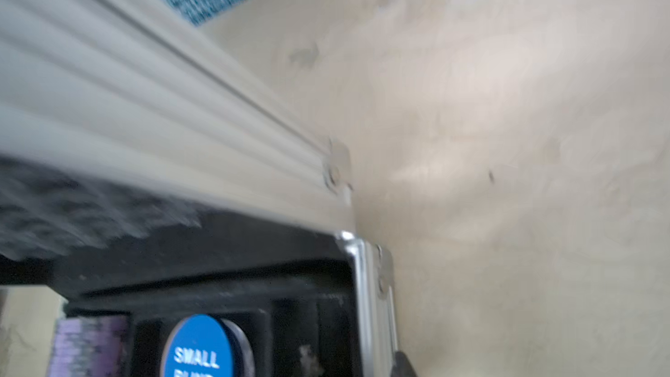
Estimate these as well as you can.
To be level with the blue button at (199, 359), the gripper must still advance 4 cm.
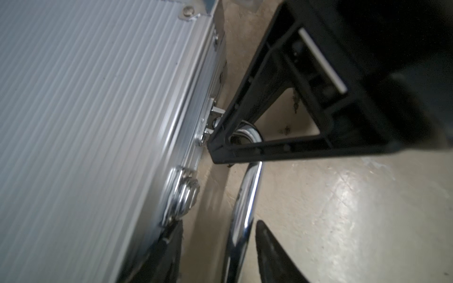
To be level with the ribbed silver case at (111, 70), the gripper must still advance 2 cm.
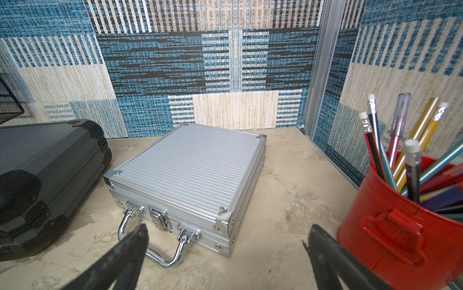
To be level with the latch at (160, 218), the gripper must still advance 9 cm.
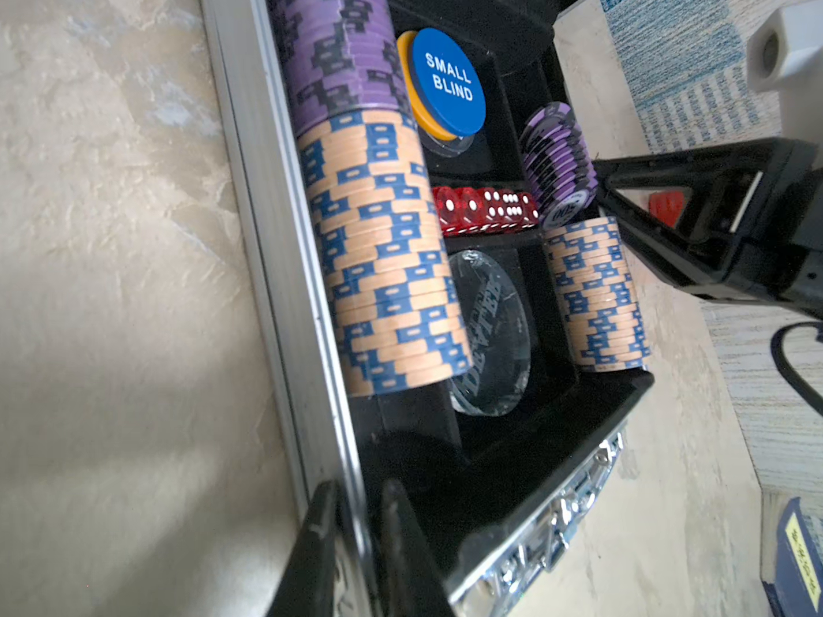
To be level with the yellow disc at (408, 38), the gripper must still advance 13 cm.
